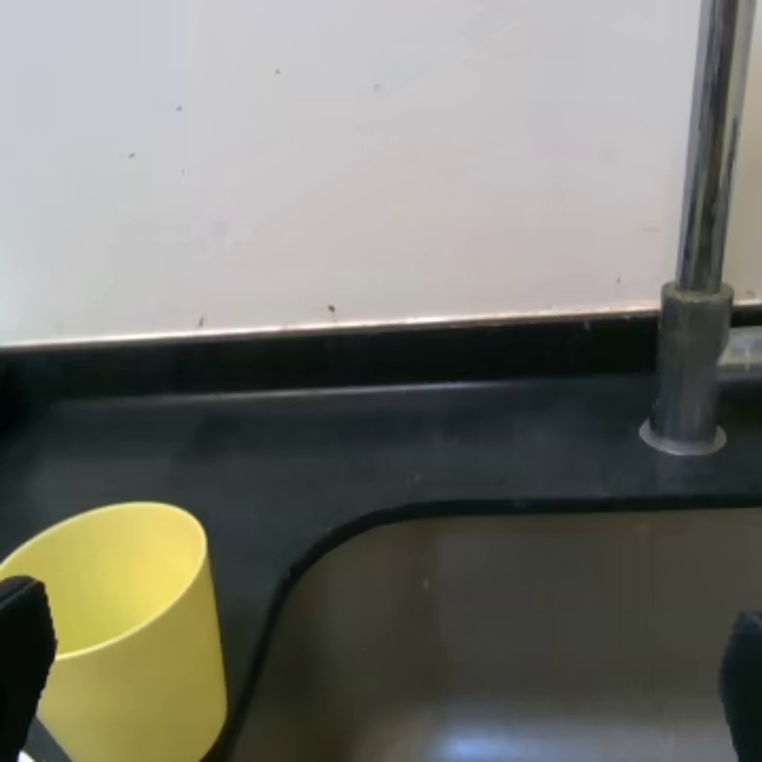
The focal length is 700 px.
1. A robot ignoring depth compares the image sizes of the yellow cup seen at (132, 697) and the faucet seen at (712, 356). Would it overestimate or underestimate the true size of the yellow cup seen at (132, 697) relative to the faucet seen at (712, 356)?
Overestimate.
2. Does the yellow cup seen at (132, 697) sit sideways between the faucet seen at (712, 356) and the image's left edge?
Yes.
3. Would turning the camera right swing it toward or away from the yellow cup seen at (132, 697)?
Away from.
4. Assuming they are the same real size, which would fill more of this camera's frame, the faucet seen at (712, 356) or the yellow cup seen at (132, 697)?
The yellow cup.
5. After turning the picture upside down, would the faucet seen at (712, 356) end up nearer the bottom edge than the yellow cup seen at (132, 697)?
Yes.
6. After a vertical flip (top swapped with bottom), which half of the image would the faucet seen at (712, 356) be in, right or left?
Right.
